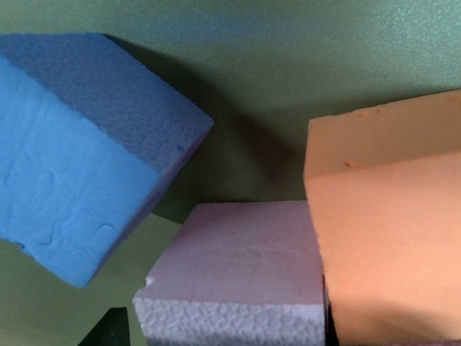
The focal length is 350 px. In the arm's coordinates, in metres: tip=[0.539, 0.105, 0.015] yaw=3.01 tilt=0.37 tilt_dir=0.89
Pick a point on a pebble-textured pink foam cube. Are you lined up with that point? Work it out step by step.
Pebble-textured pink foam cube: pixel (230, 303)
Where the gripper would land: (238, 285)
Gap right in the picture ≈ 0.013 m (as if seen from straight overhead; perspective puts the point's pixel left of the landing spot)
Gap up in the picture ≈ 0.047 m (as if seen from straight overhead; perspective puts the point's pixel below the landing spot)
Picture right, in the arm's axes = (cos(yaw), sin(yaw)) = (cos(3.01), sin(3.01)) = (-0.991, 0.131)
Picture up, in the arm's axes = (-sin(yaw), cos(yaw)) = (-0.131, -0.991)
Move = gap right × picture right + gap up × picture up = 0.013 × (-0.991, 0.131) + 0.047 × (-0.131, -0.991) = (-0.019, -0.045) m
Target = tip + move = (0.539, 0.105) + (-0.019, -0.045) = (0.520, 0.060) m
Distance to move = √((-0.019)² + (-0.045)²) = 0.049 m
Lined up (within 0.02 m)? 0.049 ≥ 0.02, so no
